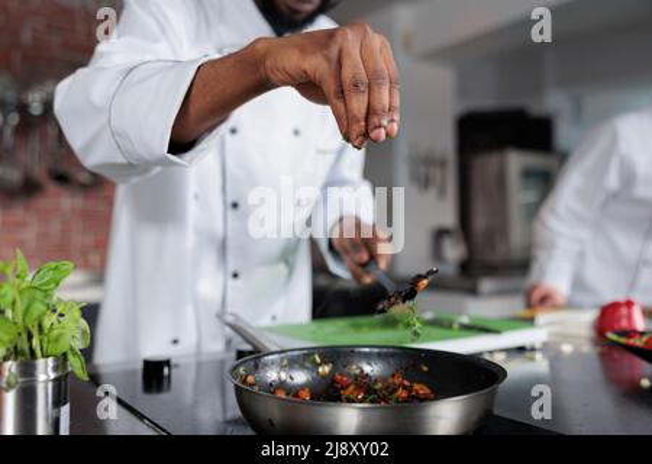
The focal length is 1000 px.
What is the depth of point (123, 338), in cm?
167.7
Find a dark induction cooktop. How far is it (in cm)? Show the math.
Location: (213, 402)
Edges: (92, 376), (548, 432)
Size in pixels = √((548 − 92)² + (432 − 376)²) = 459 px
True size ≈ 51.9 cm
Depth = focal length × true size / size in pixels = 1000 × 51.9 / 459 = 113.1 cm
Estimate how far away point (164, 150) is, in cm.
118.0
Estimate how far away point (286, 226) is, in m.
1.622
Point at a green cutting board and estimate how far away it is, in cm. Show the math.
Location: (381, 332)
Edges: (265, 329), (529, 326)
Size in pixels = √((529 − 265)² + (329 − 326)²) = 264 px
True size ≈ 37.7 cm
Depth = focal length × true size / size in pixels = 1000 × 37.7 / 264 = 142.8 cm
